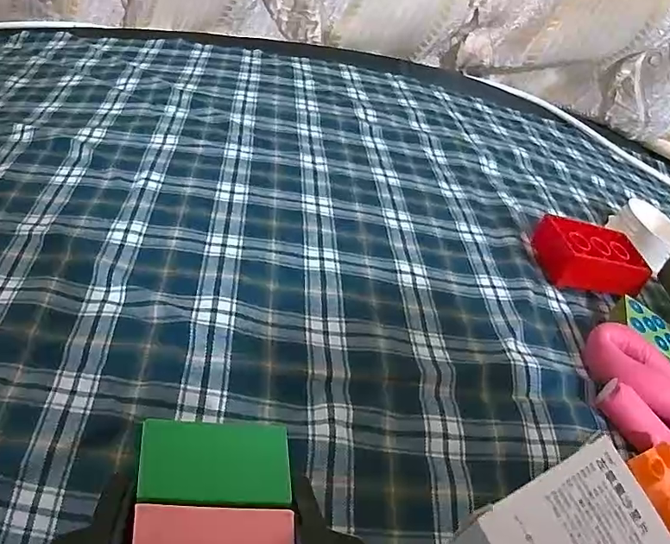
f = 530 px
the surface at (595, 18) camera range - 39.6 centimeters
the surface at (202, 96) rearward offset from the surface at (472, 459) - 15.2 centimeters
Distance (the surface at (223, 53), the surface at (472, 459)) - 34.4 centimeters
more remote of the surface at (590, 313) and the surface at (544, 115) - the surface at (544, 115)
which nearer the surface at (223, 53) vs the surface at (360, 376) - the surface at (360, 376)
